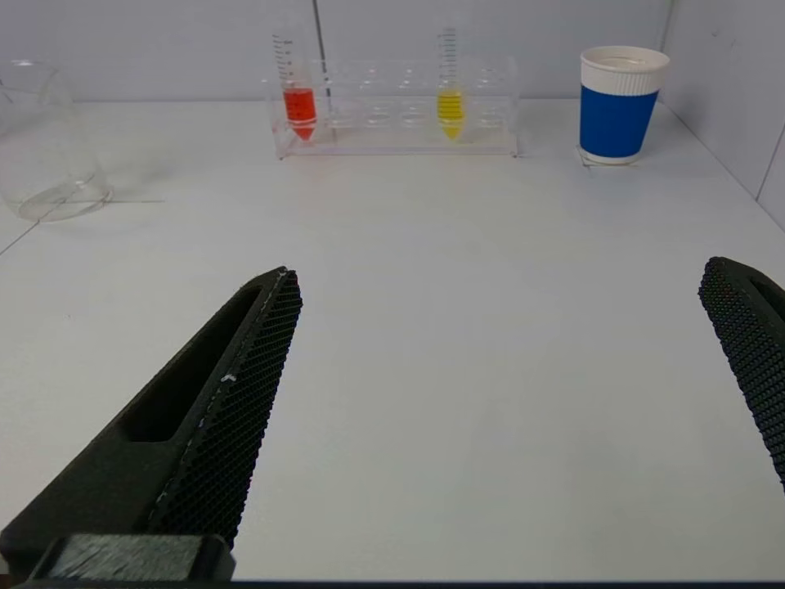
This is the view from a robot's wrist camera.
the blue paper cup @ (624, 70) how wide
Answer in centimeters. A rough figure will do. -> I'd put it at 6 centimeters.
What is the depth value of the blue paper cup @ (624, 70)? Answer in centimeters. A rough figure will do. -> Approximately 45 centimeters.
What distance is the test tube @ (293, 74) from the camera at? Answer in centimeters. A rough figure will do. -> Roughly 49 centimeters.
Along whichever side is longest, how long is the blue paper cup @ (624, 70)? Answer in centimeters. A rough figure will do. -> I'd put the blue paper cup @ (624, 70) at 11 centimeters.
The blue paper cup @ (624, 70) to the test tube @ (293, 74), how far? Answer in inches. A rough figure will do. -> Approximately 12 inches.
